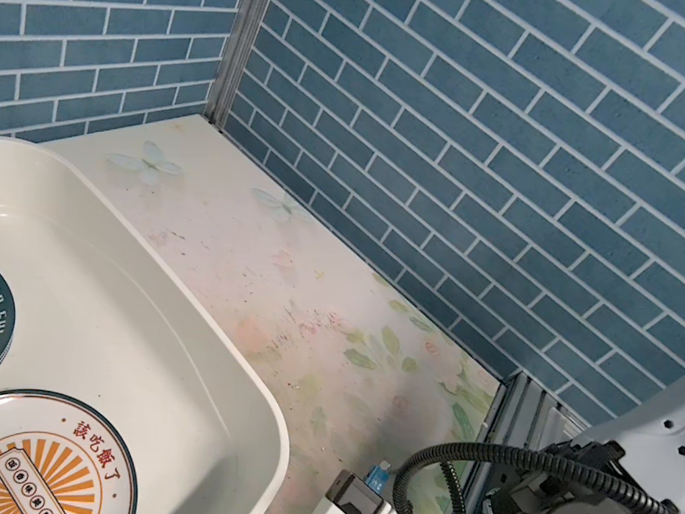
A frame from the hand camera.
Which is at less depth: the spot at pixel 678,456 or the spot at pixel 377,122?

spot at pixel 678,456

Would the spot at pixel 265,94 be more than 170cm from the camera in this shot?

Nope.

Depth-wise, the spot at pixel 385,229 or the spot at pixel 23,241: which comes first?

spot at pixel 23,241

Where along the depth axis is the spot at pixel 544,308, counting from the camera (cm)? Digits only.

84.9

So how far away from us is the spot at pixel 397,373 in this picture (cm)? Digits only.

71.3

